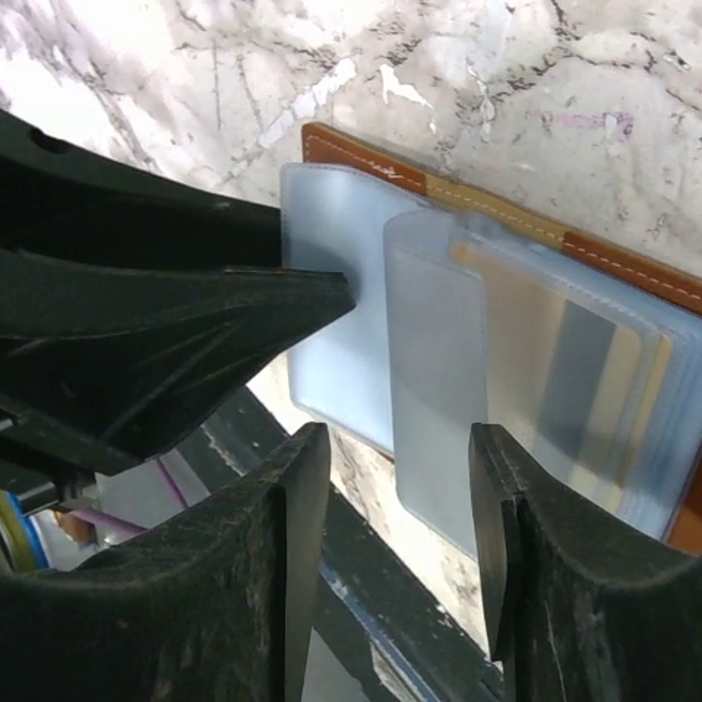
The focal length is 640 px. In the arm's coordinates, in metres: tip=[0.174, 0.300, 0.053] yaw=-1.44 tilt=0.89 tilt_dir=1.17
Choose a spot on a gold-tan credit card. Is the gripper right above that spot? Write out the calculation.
Gold-tan credit card: at (519, 344)
Spot straight below the gripper: (478, 392)
Error right in the image ≈ 0.010 m
Error up in the image ≈ 0.017 m
Image right, in the arm's axes = (cos(yaw), sin(yaw)) = (cos(-1.44), sin(-1.44)) = (0.130, -0.991)
Image up, in the arm's axes = (-sin(yaw), cos(yaw)) = (0.991, 0.130)
Move = error right × image right + error up × image up = 0.010 × (0.130, -0.991) + 0.017 × (0.991, 0.130) = (0.018, -0.008) m
Target = tip + move = (0.174, 0.300) + (0.018, -0.008) = (0.192, 0.292) m
Length of the move = √(0.018² + (-0.008)²) = 0.01970 m
Lined up (within 0.02 m)? 0.01970 < 0.02, so yes
